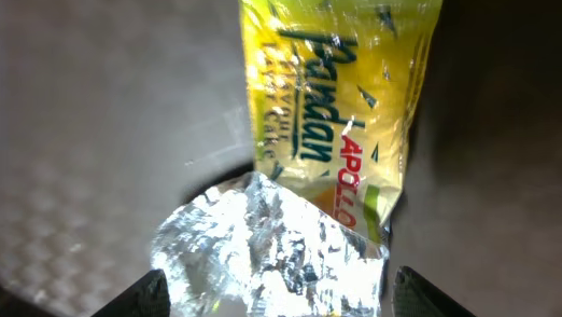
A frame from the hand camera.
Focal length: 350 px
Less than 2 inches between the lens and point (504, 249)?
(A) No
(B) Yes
(A) No
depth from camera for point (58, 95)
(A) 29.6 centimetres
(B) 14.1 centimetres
(B) 14.1 centimetres
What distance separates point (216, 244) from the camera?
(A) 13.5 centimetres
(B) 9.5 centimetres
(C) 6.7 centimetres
(A) 13.5 centimetres
